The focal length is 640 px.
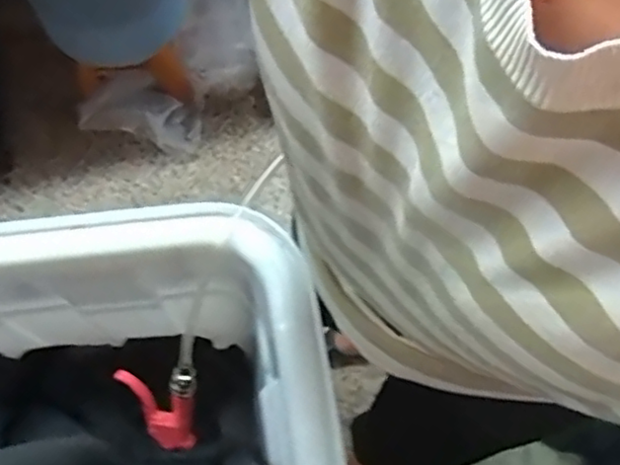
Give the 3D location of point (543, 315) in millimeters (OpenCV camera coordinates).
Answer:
(83, 30, 233)

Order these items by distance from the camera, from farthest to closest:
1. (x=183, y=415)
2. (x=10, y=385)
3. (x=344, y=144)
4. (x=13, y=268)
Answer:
(x=10, y=385)
(x=183, y=415)
(x=13, y=268)
(x=344, y=144)

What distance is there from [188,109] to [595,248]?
51.41 inches

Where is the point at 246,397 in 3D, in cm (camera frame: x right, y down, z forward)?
(-8.8, 22.8, 88.7)

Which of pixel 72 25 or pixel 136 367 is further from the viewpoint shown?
pixel 72 25

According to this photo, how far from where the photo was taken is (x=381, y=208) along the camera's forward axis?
292 millimetres

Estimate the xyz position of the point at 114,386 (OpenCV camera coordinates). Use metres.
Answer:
(-0.256, 0.201, 0.828)

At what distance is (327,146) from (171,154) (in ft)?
3.955

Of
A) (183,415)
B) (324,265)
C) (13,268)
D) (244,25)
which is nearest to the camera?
(324,265)

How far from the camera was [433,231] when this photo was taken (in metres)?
0.260

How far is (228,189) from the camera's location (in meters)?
1.390

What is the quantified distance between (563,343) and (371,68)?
0.398ft

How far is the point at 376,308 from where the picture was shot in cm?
44.4

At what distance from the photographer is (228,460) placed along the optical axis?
80.6 cm

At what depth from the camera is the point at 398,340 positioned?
0.445 meters

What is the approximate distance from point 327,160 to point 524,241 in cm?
10.4

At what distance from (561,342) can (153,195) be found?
1.270 metres

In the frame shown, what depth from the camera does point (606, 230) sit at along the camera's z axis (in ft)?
0.643

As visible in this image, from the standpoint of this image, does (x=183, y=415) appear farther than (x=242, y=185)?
No

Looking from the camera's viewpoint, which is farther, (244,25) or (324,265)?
(244,25)

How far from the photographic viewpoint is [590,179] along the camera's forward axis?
0.187 metres

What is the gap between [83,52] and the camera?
3.920 feet
